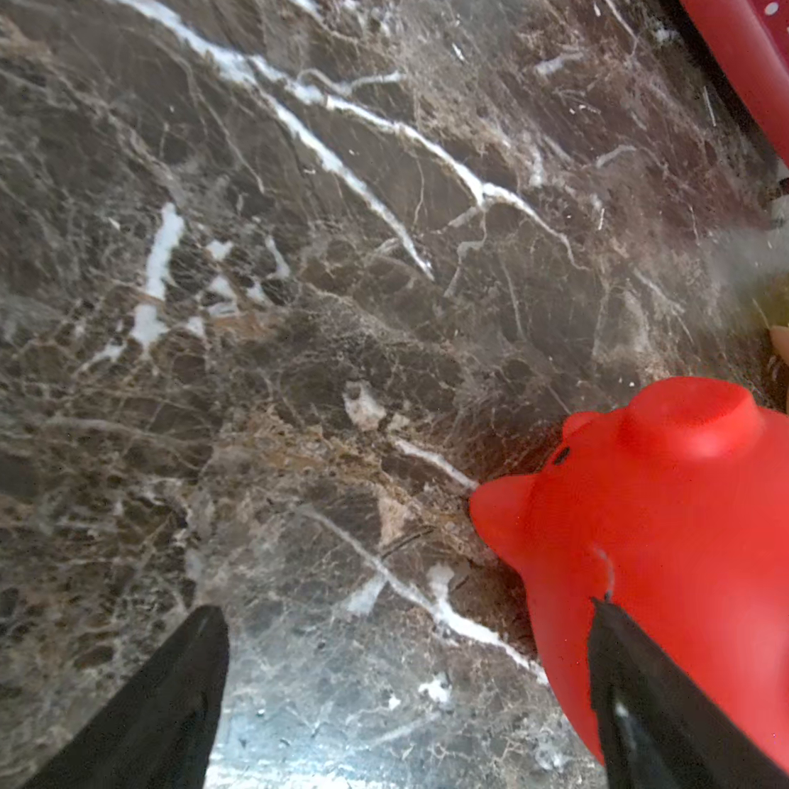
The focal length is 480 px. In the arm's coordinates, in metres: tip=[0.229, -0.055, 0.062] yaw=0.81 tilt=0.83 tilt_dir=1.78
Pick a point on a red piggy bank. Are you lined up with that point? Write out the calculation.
Red piggy bank: pixel (692, 509)
Spot straight below the gripper: (305, 575)
Offset right in the picture ~ 0.071 m
Offset up in the picture ~ 0.020 m
Picture right, in the arm's axes = (cos(yaw), sin(yaw)) = (cos(0.81), sin(0.81)) = (0.689, 0.724)
Picture up, in the arm's axes = (-sin(yaw), cos(yaw)) = (-0.724, 0.689)
Move = offset right * picture right + offset up * picture up = 0.071 * (0.689, 0.724) + 0.020 * (-0.724, 0.689) = (0.034, 0.065) m
New position = tip + move = (0.229, -0.055) + (0.034, 0.065) = (0.263, 0.010) m
Distance to move = sqrt(0.034**2 + 0.065**2) = 0.073 m
Lined up (within 0.02 m)? 0.073 >= 0.02, so no
